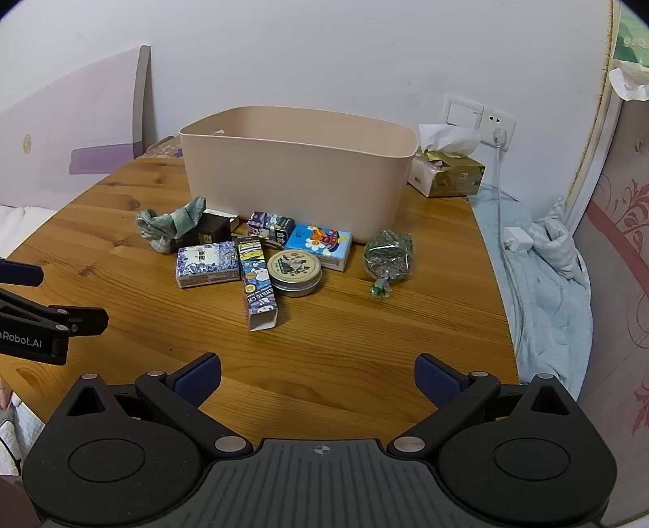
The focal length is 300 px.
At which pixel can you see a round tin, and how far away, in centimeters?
(295,270), 28.5 centimeters

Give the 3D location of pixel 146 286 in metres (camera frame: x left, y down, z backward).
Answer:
(0.187, 0.000, -0.282)

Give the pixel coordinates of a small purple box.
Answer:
[270,228]

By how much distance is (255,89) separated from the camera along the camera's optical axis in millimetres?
616

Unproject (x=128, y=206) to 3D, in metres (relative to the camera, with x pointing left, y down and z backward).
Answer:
(0.314, -0.127, -0.404)

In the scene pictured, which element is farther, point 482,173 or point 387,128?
point 482,173

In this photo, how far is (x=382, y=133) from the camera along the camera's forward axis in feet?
1.389

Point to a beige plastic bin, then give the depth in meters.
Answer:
(296, 171), 0.298 meters

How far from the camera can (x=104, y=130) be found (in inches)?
25.06

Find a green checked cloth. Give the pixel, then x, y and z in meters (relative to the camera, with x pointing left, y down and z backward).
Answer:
(168, 226), at (0.162, -0.063, -0.285)

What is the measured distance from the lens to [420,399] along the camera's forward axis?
0.719 ft

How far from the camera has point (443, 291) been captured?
31.4cm

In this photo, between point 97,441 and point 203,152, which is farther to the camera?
point 203,152

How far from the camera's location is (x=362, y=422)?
0.667ft

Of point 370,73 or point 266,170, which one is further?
point 370,73

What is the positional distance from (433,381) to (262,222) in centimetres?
27.6

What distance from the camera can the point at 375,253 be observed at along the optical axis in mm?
321

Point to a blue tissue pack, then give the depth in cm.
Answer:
(321, 246), 31.5 cm

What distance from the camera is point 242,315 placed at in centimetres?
26.7

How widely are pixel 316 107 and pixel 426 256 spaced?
19.08 inches

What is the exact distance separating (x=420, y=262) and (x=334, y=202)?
124 mm

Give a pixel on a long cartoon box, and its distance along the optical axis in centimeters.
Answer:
[256,280], 26.8 centimeters

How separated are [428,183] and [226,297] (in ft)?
1.242
